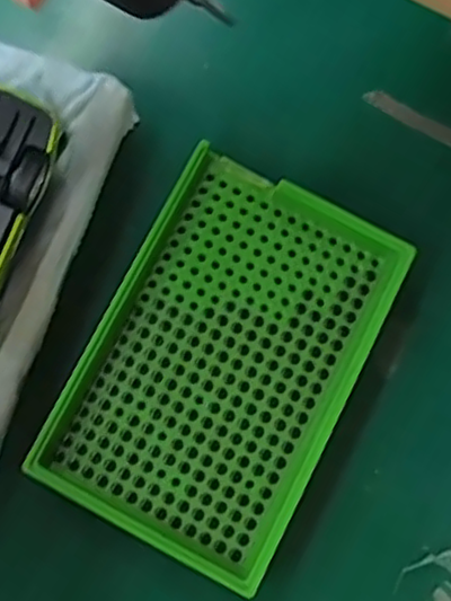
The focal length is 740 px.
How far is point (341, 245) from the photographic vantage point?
11.47 inches

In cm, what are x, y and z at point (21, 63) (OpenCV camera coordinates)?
(-7.6, -8.9, 26.8)

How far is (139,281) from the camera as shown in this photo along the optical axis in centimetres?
28.1

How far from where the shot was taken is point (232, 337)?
28.2 centimetres

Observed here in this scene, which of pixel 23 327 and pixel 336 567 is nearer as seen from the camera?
pixel 23 327

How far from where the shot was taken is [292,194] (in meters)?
0.281

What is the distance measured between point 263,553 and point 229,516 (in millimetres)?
17

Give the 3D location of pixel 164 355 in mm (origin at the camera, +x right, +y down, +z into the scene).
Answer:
(-23, 20, 278)

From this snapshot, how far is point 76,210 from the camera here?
26.6 cm

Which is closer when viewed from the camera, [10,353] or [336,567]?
[10,353]

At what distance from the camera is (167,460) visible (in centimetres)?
27.4

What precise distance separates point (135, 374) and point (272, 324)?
55 mm

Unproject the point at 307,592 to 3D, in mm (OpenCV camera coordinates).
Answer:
(29, 107, 286)

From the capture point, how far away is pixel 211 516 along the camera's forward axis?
10.77 inches

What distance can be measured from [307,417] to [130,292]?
80 mm

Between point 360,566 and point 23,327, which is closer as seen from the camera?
point 23,327

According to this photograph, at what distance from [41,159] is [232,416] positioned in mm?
116

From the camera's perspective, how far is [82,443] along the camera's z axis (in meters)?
0.271

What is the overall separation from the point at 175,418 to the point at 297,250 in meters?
0.079

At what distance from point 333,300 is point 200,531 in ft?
0.321

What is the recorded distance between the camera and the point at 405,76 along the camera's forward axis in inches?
12.21
